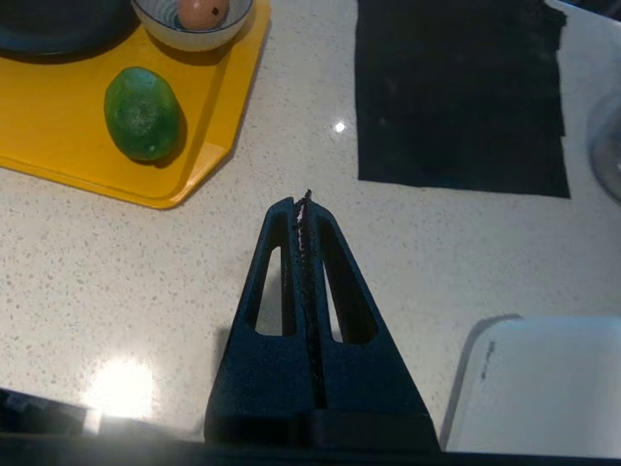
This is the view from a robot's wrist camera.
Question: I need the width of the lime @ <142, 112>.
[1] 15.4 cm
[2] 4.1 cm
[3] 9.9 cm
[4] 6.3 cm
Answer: [4] 6.3 cm

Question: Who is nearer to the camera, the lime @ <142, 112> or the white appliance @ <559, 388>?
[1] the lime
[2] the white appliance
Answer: [2] the white appliance

